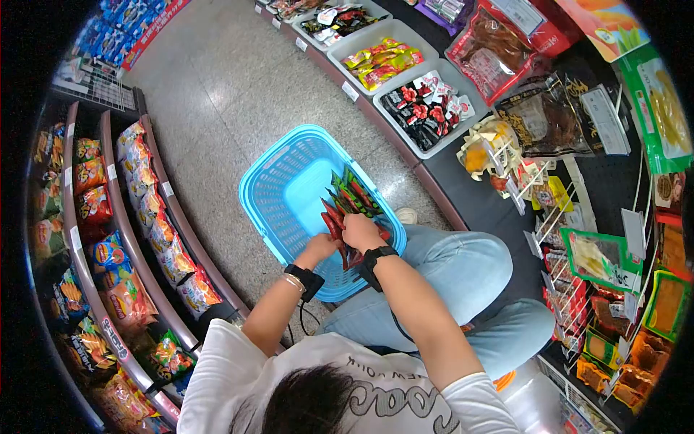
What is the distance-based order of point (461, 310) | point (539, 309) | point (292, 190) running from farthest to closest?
1. point (292, 190)
2. point (539, 309)
3. point (461, 310)

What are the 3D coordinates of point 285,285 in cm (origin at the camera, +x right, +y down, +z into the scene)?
(-14.6, 12.9, 39.3)

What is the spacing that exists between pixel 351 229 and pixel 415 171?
1.208 ft

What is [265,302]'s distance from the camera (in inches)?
13.63

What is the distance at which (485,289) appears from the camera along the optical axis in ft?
1.05

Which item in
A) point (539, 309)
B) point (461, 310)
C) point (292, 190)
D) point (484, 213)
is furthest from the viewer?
point (292, 190)

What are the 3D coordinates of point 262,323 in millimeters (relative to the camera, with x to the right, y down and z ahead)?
(-169, 180, 319)

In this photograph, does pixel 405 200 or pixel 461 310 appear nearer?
pixel 461 310

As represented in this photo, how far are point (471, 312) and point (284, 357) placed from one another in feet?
1.06

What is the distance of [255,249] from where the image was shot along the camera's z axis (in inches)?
32.81

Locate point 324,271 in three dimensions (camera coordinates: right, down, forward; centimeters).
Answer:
(-12.0, 17.1, 67.6)

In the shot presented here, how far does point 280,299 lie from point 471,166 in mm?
558

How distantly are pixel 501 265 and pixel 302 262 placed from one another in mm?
388

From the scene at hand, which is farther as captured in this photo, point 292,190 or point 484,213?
point 292,190

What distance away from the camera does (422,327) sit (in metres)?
0.30

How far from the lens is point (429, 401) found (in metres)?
0.20

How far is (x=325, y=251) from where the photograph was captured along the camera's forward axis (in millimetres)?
504

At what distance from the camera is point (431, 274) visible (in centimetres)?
37.2

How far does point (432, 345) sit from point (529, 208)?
0.68 meters

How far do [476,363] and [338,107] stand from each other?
884mm

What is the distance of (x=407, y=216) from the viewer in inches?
30.27

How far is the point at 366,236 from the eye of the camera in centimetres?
44.9
